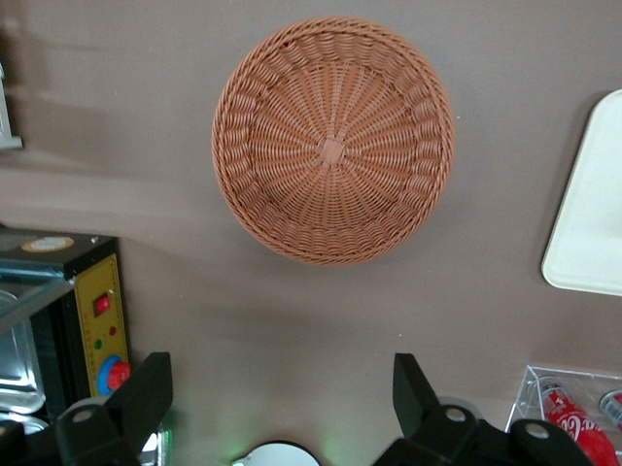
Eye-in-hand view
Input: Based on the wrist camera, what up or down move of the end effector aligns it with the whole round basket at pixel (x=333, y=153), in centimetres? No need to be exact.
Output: 11cm up
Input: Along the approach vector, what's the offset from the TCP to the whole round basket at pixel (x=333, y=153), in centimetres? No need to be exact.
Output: 36cm
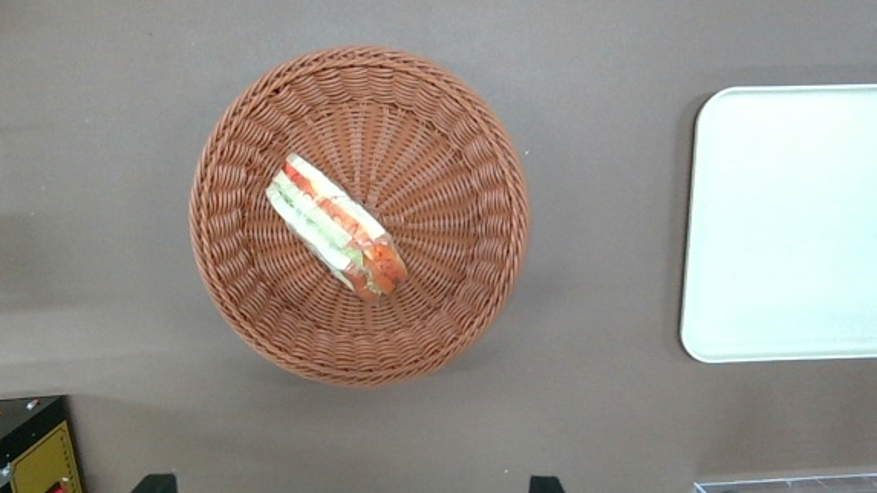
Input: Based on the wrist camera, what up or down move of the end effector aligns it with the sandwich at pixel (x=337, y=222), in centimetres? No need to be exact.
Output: 6cm up
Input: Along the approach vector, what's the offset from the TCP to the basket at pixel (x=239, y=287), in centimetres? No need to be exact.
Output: 39cm
